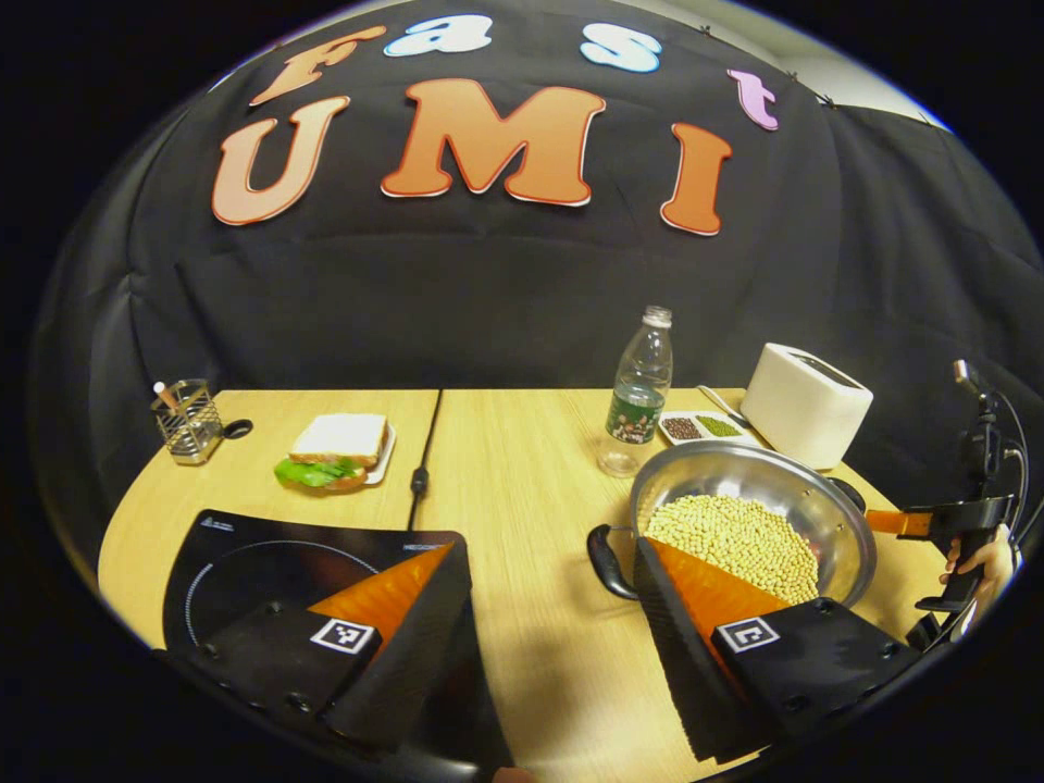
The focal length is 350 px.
Test: the bottle width greater than 30 millimeters?
yes
From this vantage point, how far off is the bottle (mm)?
357 millimeters
